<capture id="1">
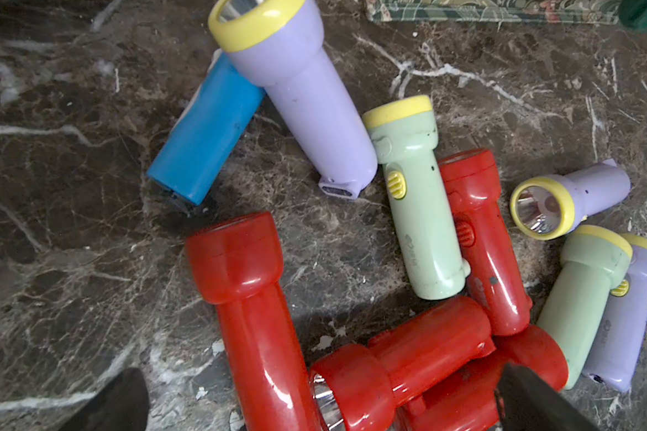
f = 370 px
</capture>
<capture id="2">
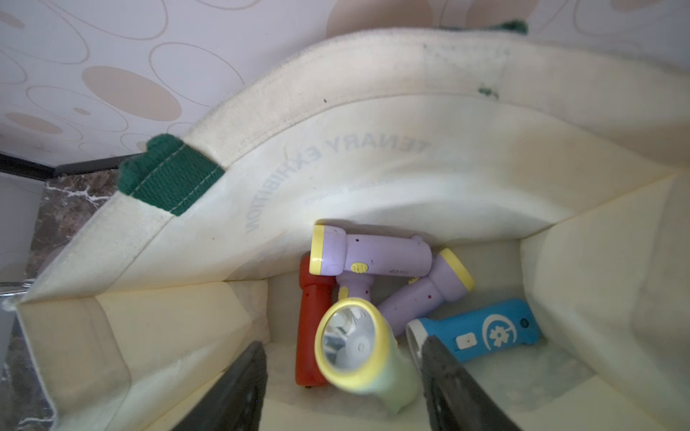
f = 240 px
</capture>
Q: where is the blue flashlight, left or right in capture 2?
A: Right
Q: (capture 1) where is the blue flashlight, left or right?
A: Left
